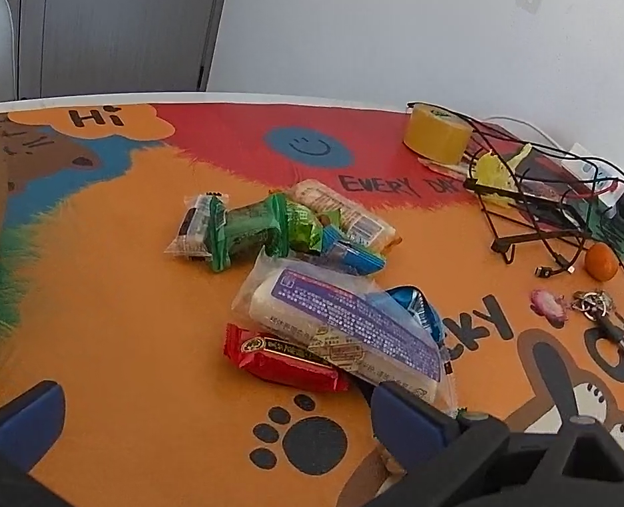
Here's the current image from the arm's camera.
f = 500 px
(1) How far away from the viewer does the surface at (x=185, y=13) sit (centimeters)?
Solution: 178.3 centimeters
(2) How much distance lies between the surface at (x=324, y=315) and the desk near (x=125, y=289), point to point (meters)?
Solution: 0.120 meters
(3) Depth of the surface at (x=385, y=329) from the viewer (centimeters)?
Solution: 26.2 centimeters
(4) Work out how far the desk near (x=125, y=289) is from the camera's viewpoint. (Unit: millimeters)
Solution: 279 millimeters
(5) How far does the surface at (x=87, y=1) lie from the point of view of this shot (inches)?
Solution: 60.4 inches
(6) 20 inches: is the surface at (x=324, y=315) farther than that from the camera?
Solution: No
